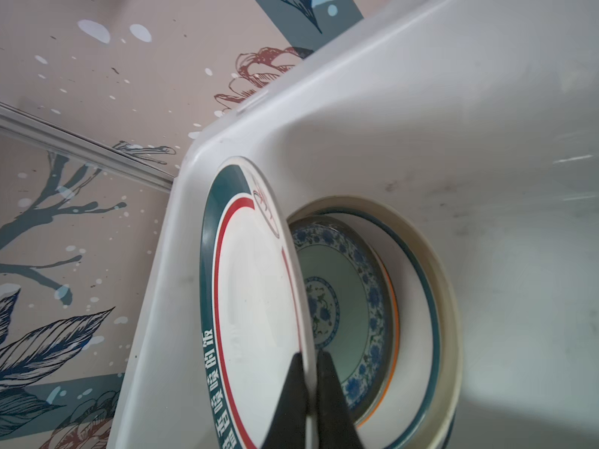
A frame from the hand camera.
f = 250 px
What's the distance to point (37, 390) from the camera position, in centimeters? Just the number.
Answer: 53.6
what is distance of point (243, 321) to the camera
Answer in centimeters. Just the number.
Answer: 18.4
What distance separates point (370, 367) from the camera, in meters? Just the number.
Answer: 0.172
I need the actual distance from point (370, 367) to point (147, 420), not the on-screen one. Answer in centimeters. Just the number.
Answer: 17.5
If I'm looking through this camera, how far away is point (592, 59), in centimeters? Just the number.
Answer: 10.9
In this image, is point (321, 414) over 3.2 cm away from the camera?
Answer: Yes.
